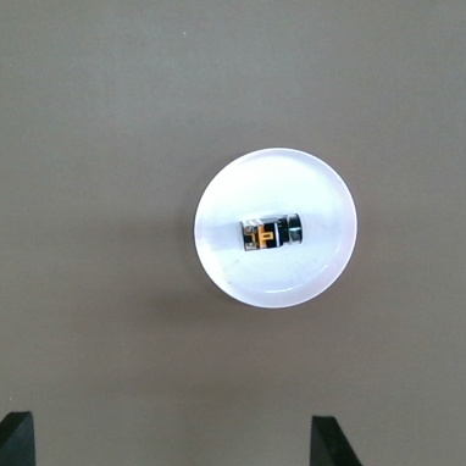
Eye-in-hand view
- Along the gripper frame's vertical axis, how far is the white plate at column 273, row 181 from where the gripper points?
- 101 millimetres up
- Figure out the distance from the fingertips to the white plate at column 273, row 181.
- 414 millimetres
